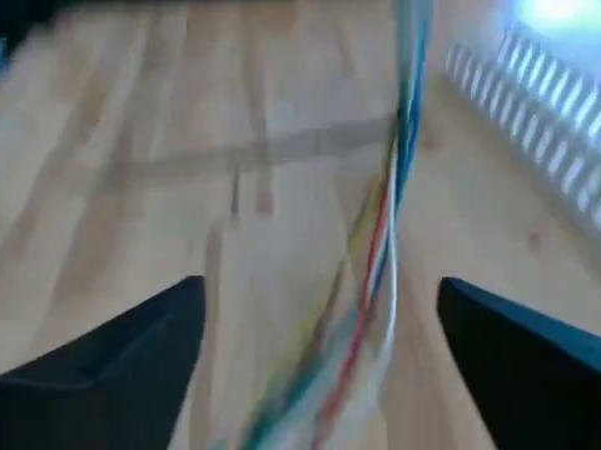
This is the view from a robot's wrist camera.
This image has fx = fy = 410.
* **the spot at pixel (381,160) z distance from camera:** 31 centimetres
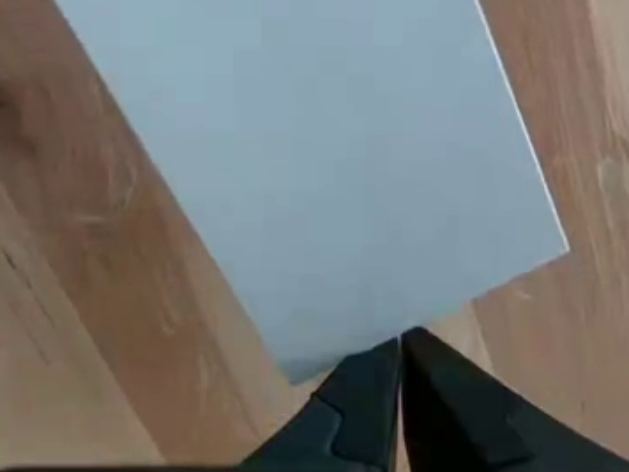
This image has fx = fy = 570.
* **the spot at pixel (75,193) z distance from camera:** 13 centimetres
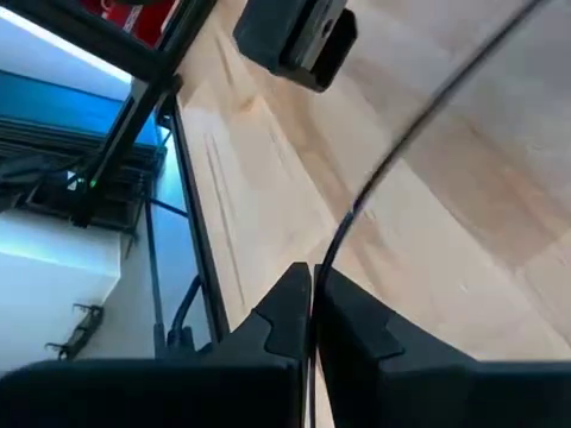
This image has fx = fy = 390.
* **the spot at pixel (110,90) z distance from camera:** 238 centimetres
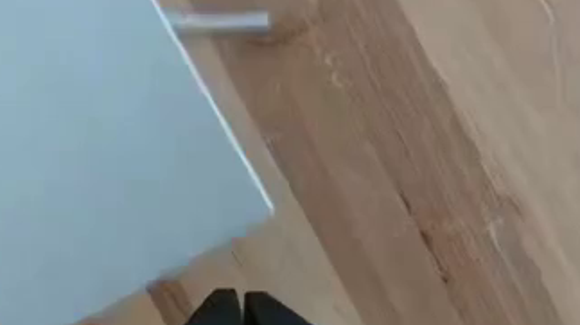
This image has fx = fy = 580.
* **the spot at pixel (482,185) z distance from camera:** 16 centimetres
